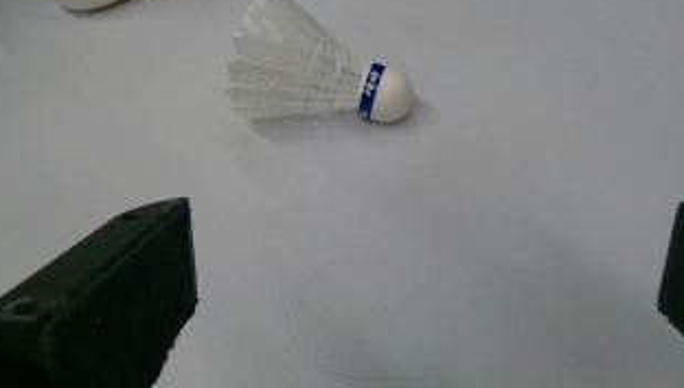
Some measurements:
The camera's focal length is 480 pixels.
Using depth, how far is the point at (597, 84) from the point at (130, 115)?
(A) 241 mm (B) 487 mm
(A) 241 mm

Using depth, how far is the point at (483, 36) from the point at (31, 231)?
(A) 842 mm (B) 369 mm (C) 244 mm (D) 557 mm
(C) 244 mm

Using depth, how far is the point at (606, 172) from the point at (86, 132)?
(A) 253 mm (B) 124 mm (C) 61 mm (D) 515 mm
(A) 253 mm

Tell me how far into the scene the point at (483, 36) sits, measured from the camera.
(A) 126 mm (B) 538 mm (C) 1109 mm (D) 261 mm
(D) 261 mm

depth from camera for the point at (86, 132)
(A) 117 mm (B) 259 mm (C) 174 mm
(B) 259 mm

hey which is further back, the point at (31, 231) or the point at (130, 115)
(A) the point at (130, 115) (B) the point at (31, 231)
(A) the point at (130, 115)

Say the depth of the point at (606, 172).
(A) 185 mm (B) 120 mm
(A) 185 mm

